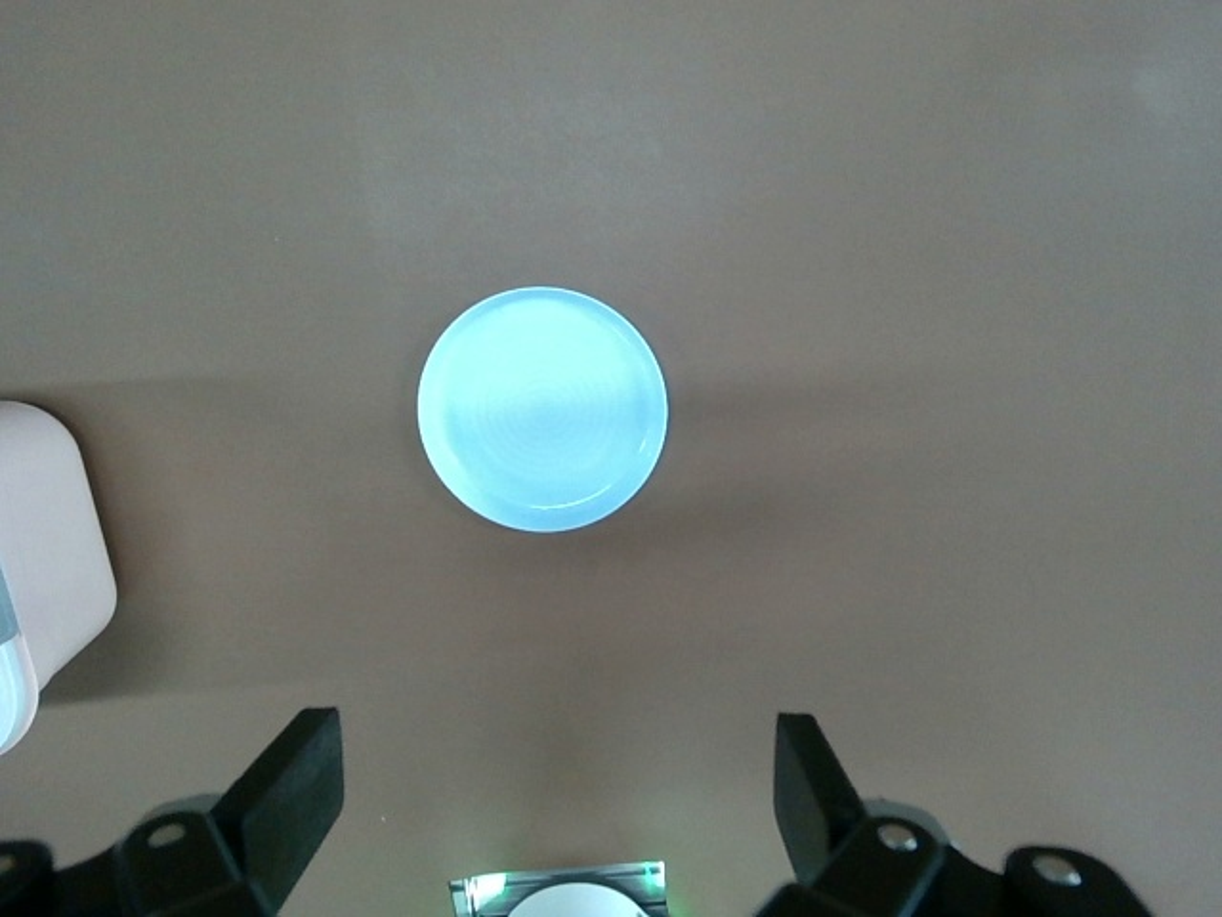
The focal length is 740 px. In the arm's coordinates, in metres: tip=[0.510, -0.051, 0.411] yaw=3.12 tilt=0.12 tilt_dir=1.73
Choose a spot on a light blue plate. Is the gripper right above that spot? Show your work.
Light blue plate: pixel (541, 409)
Where the gripper would land: (584, 417)
Error right in the image ≈ -0.032 m
Error up in the image ≈ 0.006 m
Image right, in the arm's axes = (cos(yaw), sin(yaw)) = (cos(3.12), sin(3.12)) = (-1.000, 0.022)
Image up, in the arm's axes = (-sin(yaw), cos(yaw)) = (-0.022, -1.000)
Move = error right · image right + error up · image up = -0.032 · (-1.000, 0.022) + 0.006 · (-0.022, -1.000) = (0.032, -0.007) m
Target = tip + move = (0.510, -0.051) + (0.032, -0.007) = (0.542, -0.058) m
Length of the move = √(0.032² + (-0.007)²) = 0.033 m
Lined up (within 0.02 m)? 0.033 ≥ 0.02, so no
